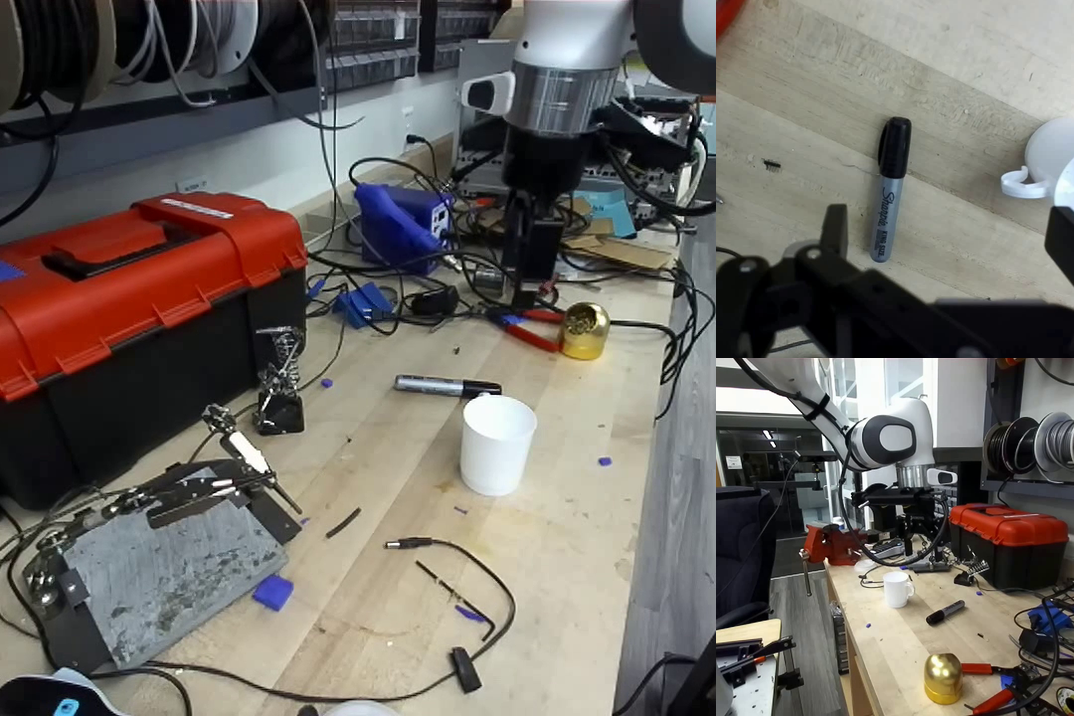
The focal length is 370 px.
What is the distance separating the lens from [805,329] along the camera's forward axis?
115 millimetres

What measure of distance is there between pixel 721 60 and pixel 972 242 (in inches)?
10.98

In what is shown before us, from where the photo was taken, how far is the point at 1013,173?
291 mm

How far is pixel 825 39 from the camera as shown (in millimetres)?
298

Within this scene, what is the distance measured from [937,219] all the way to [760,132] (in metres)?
0.182

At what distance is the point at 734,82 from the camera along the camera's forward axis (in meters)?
0.313

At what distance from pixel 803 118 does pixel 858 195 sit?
0.087m

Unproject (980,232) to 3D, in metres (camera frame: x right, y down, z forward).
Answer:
(0.081, 0.051, 0.359)

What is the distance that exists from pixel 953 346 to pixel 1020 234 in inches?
12.10

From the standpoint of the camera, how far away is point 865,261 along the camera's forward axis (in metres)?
0.377

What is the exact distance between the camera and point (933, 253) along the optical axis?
1.212 ft

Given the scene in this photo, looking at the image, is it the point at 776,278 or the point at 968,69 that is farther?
the point at 968,69

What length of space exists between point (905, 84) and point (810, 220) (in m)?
0.158

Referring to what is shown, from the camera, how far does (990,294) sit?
1.266 ft

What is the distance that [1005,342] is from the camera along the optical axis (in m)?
0.084

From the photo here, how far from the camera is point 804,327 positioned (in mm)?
115

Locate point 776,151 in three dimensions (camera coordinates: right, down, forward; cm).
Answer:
(-10.8, -2.5, 33.5)

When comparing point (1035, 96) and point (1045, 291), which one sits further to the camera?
point (1045, 291)

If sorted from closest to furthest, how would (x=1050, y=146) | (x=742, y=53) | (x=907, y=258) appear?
(x=1050, y=146) → (x=742, y=53) → (x=907, y=258)

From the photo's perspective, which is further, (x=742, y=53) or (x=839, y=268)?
(x=742, y=53)

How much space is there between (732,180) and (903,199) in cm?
16.3

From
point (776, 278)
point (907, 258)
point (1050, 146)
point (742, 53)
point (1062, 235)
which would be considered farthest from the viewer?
point (907, 258)

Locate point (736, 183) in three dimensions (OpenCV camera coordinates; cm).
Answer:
(-15.1, 0.4, 34.8)
